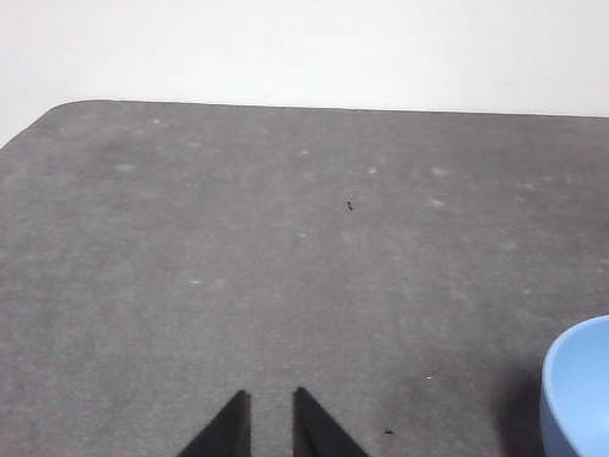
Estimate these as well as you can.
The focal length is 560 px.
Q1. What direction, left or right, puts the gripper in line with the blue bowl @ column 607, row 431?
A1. The blue bowl @ column 607, row 431 is positioned to the gripper's right.

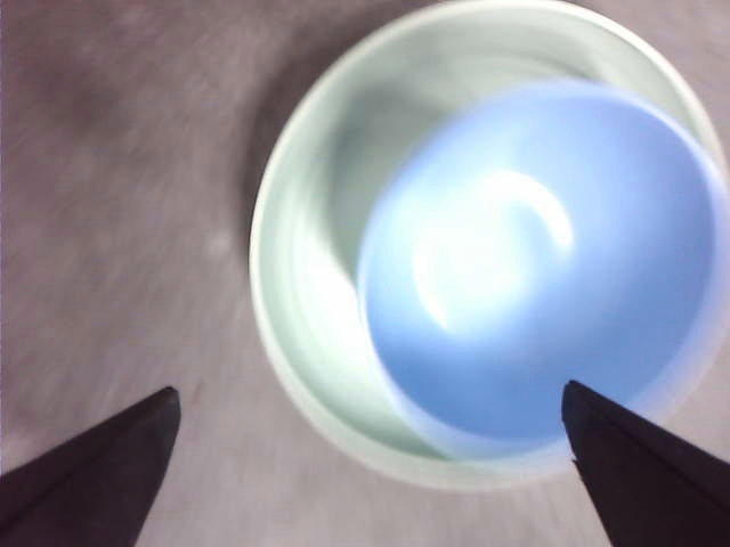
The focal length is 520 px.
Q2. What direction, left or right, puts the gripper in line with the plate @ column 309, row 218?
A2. The plate @ column 309, row 218 is positioned to the gripper's left.

